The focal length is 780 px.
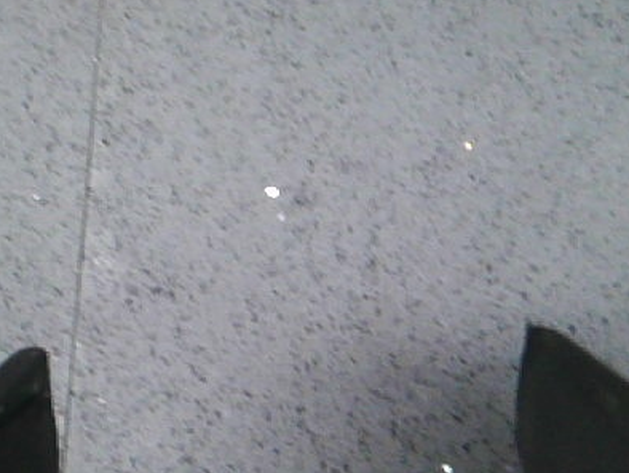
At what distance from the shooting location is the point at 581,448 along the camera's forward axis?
9.7cm

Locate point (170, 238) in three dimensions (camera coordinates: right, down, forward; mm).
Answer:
(-55, 1, 295)

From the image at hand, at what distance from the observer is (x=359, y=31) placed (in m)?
0.325

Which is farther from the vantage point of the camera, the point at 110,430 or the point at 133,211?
the point at 133,211

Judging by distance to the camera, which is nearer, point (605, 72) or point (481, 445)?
point (481, 445)

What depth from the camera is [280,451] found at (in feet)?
0.878

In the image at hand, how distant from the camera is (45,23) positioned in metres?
0.332

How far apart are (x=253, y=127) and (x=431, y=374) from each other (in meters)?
0.116

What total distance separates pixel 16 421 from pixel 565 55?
27.6 centimetres

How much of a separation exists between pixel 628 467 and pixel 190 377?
0.206 meters

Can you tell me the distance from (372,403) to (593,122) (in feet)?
0.449

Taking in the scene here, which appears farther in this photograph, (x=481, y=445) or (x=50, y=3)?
(x=50, y=3)

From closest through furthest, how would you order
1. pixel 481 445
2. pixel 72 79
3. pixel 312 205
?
pixel 481 445, pixel 312 205, pixel 72 79

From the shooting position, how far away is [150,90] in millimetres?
318

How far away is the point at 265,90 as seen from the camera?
31.6cm

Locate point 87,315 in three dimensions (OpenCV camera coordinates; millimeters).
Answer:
(-83, 29, 285)

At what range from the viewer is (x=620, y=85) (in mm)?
312

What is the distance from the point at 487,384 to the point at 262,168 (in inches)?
4.44

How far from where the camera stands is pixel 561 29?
32.2 centimetres

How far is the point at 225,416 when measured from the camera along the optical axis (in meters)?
0.272

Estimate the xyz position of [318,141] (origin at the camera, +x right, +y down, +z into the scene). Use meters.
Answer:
(0.002, -0.037, 0.307)

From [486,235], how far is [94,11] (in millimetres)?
190

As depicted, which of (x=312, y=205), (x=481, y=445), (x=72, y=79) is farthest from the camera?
(x=72, y=79)
